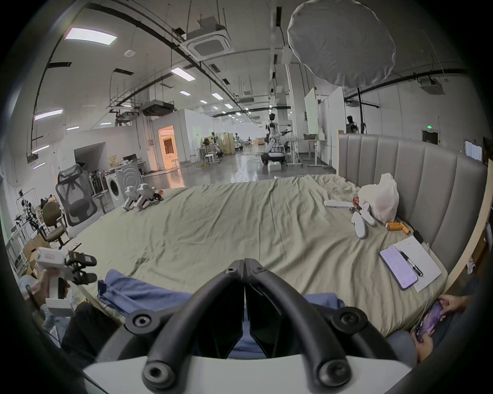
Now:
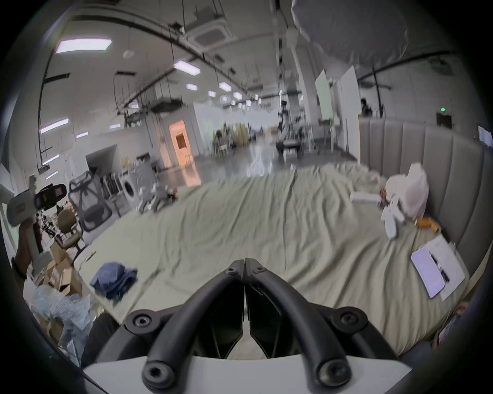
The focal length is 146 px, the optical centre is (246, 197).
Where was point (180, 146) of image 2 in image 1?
[167, 151]
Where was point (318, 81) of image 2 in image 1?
[307, 97]
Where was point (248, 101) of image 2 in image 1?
[238, 112]
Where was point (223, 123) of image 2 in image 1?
[212, 131]
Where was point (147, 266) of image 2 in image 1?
[131, 257]
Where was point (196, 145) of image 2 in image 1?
[183, 150]
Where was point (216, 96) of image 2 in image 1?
[207, 105]
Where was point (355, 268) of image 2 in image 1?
[324, 260]
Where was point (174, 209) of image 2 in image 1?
[160, 208]
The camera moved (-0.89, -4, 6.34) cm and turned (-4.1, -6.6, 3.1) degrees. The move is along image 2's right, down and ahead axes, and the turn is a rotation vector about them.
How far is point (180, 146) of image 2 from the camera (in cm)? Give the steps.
In image 1: (167, 151)
Lens distortion: too large to triangulate
Estimated depth ≈ 692.1 cm
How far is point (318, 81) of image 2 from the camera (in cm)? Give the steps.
In image 1: (307, 97)
Lens distortion: too large to triangulate
Estimated depth ≈ 294.6 cm
